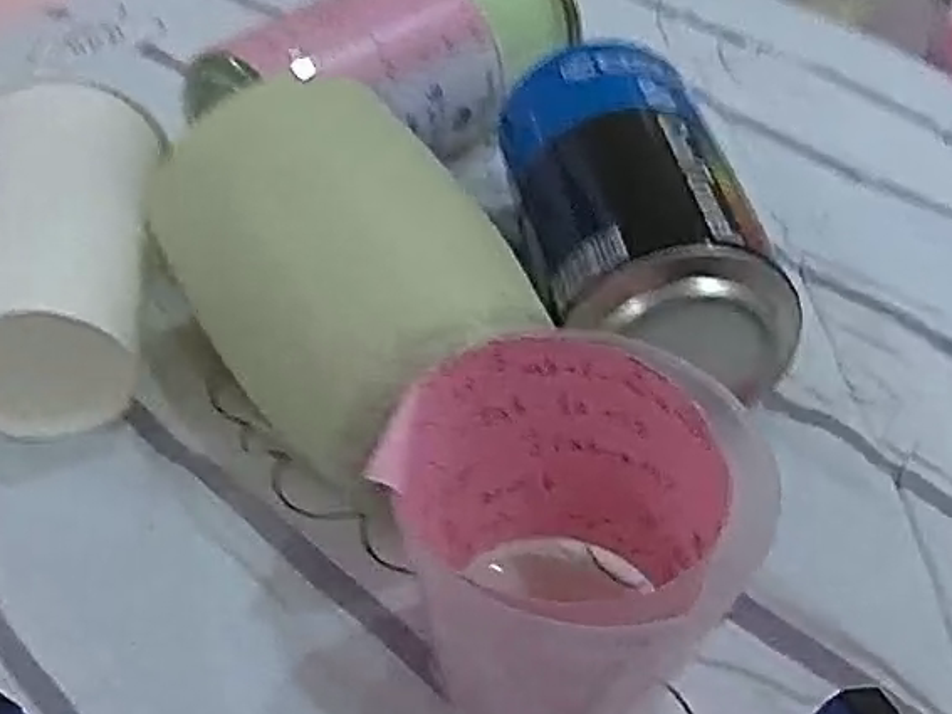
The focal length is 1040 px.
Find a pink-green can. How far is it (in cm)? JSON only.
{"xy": [388, 46], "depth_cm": 30.1}
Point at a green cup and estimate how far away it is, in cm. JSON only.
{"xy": [326, 276], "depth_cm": 22.2}
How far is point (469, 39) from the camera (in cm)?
31.5
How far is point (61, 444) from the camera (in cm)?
26.2
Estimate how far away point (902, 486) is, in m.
0.247
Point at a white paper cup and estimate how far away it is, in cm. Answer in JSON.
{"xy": [36, 276], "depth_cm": 23.7}
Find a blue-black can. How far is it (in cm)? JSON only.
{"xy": [647, 209], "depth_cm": 23.7}
